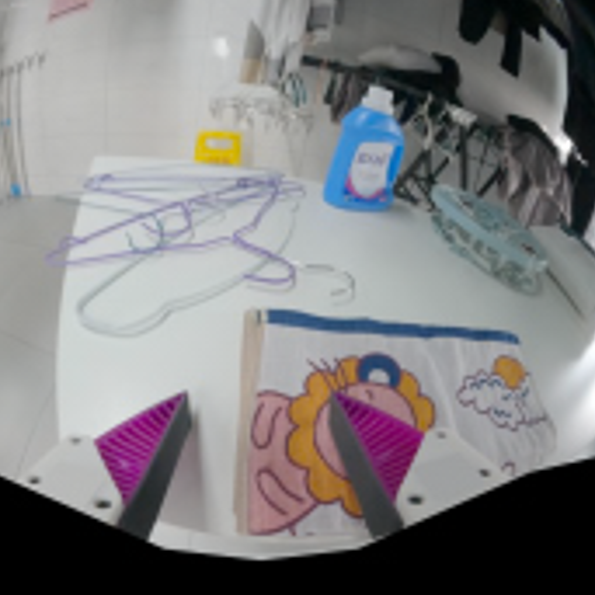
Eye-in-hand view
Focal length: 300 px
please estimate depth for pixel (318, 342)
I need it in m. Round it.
The distance between the lens and pixel (318, 342) is 0.27 meters.
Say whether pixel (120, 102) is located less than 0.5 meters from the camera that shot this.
nope
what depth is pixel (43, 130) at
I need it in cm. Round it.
Pixel (43, 130) is at a depth of 125 centimeters.
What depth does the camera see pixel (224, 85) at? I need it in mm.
Pixel (224, 85) appears at a camera distance of 1243 millimeters.
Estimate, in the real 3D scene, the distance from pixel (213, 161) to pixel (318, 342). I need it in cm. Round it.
Measured in 3D, the distance from pixel (213, 161) to pixel (318, 342) is 133 centimeters.
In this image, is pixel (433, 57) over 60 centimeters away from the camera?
yep
